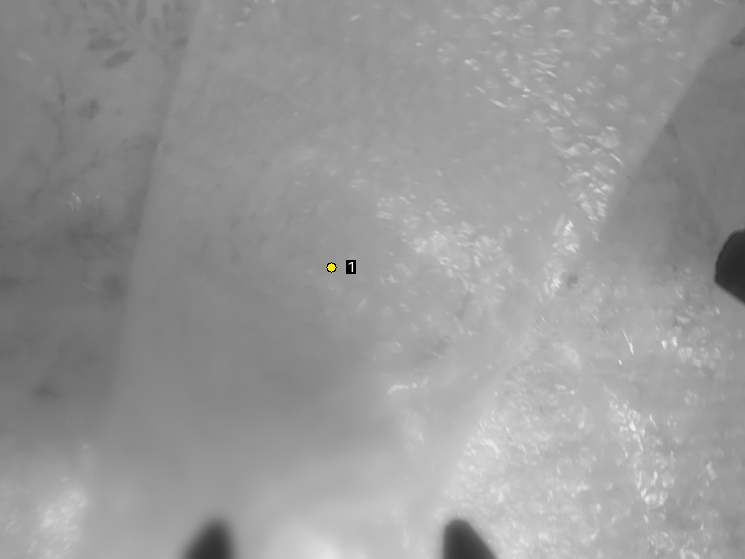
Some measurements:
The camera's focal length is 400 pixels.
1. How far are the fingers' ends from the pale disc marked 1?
94 millimetres
